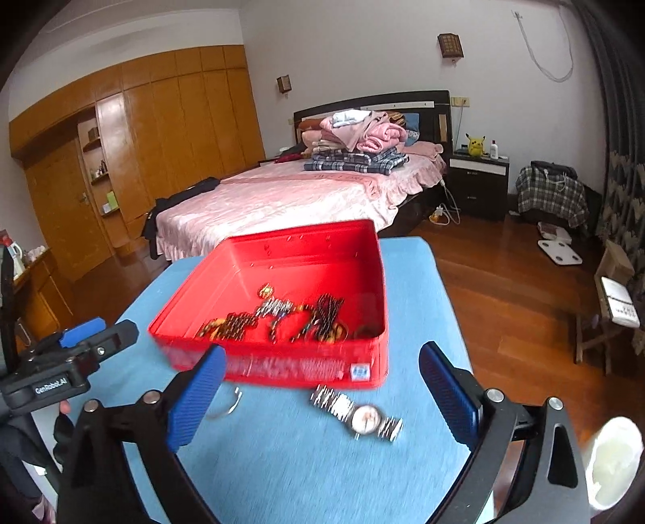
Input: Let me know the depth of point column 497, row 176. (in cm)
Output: Roughly 135.7 cm.
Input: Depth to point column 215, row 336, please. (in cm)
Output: It's roughly 27.3 cm from the lens.
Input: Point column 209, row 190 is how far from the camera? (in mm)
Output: Roughly 1711 mm.
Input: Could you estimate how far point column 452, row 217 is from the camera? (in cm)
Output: I'd estimate 168.6 cm.
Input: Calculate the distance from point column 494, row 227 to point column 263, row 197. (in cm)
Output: Close to 157.2 cm.
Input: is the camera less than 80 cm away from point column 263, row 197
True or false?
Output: False.
